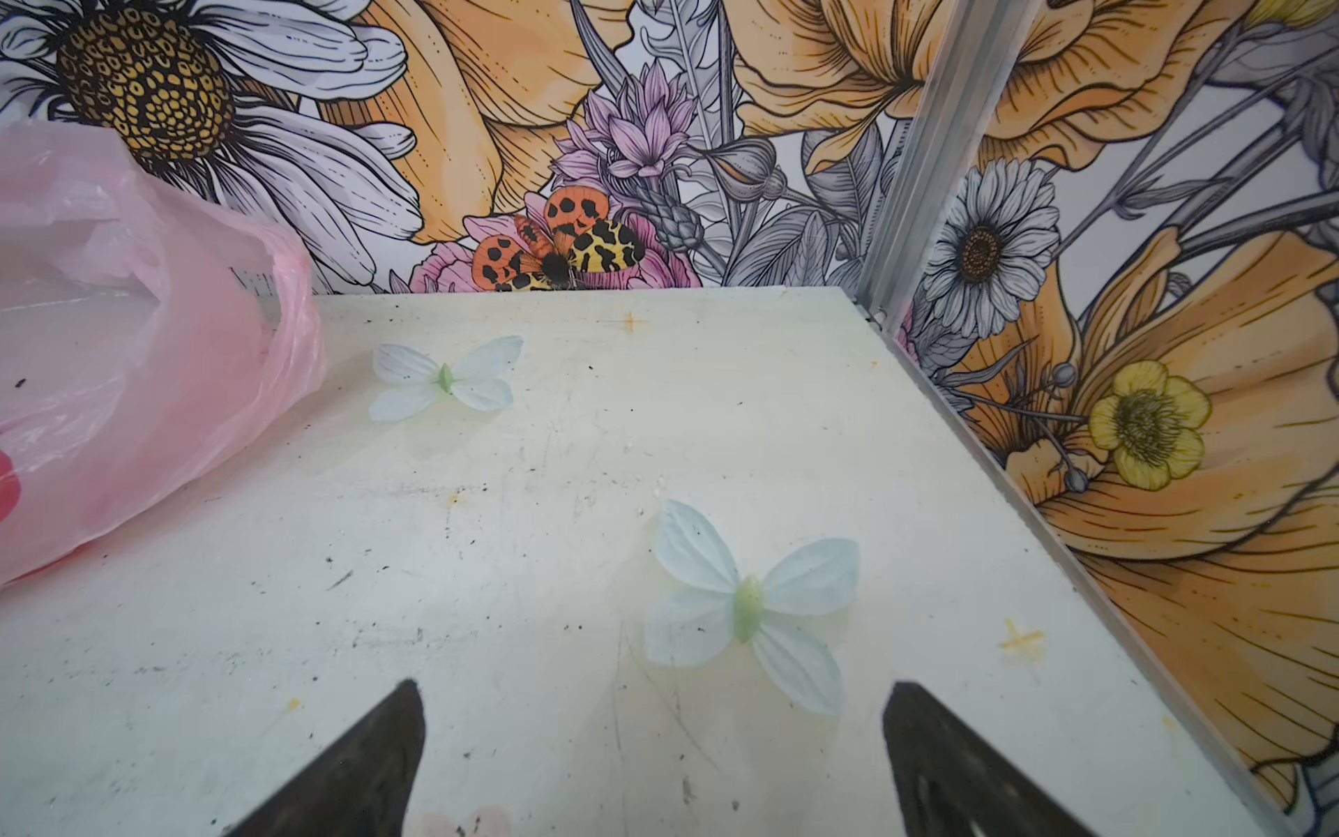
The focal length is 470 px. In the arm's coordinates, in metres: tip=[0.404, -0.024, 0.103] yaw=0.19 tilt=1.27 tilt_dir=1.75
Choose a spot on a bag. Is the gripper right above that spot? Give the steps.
Bag: pixel (150, 373)
Where the gripper would land: (641, 819)
Gap right in the picture ≈ -0.213 m
Gap up in the picture ≈ 0.133 m
Picture right, in the arm's axes = (cos(yaw), sin(yaw)) = (cos(0.19), sin(0.19)) = (0.982, 0.189)
Picture up, in the arm's axes = (-sin(yaw), cos(yaw)) = (-0.189, 0.982)
Move = gap right * picture right + gap up * picture up = -0.213 * (0.982, 0.189) + 0.133 * (-0.189, 0.982) = (-0.234, 0.090) m
Target = tip + move = (0.404, -0.024) + (-0.234, 0.090) = (0.170, 0.066) m
Length of the move = sqrt((-0.234)^2 + 0.090^2) = 0.251 m
Lined up (within 0.02 m)? 0.251 >= 0.02, so no
